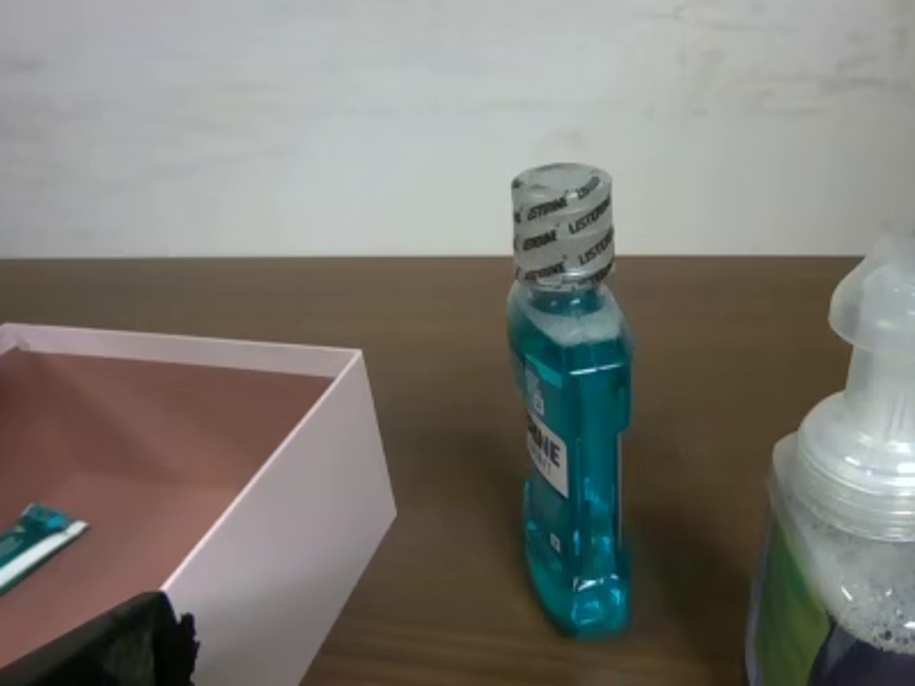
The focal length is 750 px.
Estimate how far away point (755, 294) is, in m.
0.549
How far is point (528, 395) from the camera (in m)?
0.253
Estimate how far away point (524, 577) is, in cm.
32.3
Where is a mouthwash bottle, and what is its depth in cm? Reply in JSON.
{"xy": [572, 343], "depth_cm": 22.7}
